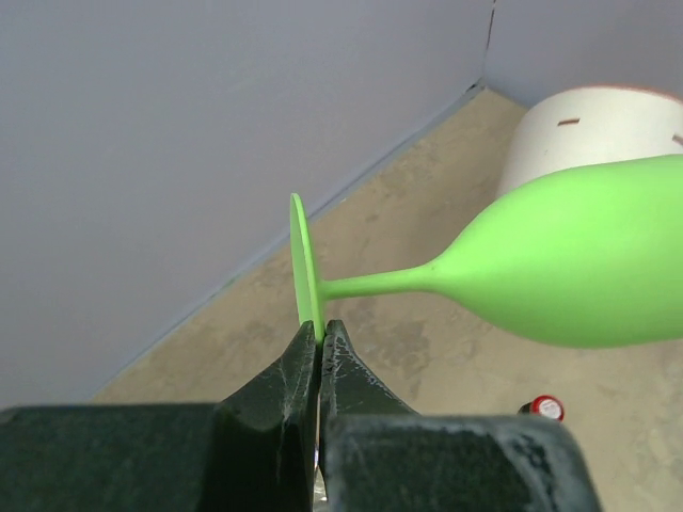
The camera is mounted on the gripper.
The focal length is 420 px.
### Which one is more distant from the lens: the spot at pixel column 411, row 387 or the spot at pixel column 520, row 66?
the spot at pixel column 520, row 66

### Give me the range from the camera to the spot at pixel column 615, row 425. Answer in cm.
52.9 centimetres

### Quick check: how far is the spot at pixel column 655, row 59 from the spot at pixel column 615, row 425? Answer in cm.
55.2 centimetres

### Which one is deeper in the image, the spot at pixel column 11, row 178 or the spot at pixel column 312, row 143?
the spot at pixel column 312, row 143

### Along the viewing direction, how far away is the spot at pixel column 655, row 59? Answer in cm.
63.7 centimetres

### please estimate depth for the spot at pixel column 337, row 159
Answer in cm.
73.9 centimetres

